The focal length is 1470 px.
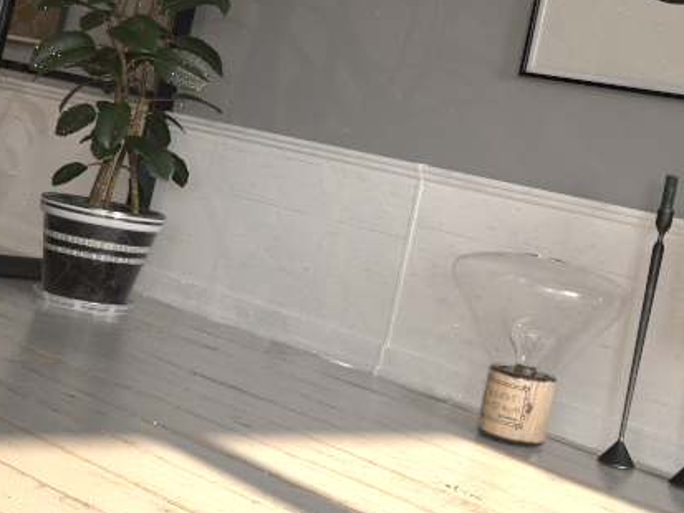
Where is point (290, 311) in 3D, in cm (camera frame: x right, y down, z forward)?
(-15, 16, 449)

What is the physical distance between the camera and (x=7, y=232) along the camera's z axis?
15.4ft

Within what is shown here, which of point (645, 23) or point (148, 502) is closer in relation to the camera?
point (148, 502)

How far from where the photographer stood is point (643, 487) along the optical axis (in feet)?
10.8

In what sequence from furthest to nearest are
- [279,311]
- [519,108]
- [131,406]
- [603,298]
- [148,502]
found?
[279,311] > [519,108] > [603,298] > [131,406] > [148,502]

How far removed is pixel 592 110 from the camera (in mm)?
3778

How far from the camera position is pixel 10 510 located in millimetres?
2241

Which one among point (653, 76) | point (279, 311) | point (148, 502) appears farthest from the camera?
point (279, 311)

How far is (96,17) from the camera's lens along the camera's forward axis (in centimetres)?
449

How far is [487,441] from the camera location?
3488 millimetres

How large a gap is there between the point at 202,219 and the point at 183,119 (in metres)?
0.35

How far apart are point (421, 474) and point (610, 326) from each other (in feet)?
2.93

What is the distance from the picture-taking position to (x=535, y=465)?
10.9 ft

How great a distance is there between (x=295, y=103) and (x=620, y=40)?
1228 millimetres

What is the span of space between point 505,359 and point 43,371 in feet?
3.36

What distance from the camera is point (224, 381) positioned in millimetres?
3615

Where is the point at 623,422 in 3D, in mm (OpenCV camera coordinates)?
(661, 393, 3477)

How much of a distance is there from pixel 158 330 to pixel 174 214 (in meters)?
0.74

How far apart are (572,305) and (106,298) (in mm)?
1566

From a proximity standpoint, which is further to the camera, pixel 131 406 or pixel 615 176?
pixel 615 176

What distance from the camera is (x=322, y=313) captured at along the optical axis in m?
4.40

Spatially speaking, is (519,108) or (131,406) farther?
(519,108)

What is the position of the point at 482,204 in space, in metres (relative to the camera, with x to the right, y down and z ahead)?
(0.38, -0.14, 4.01)
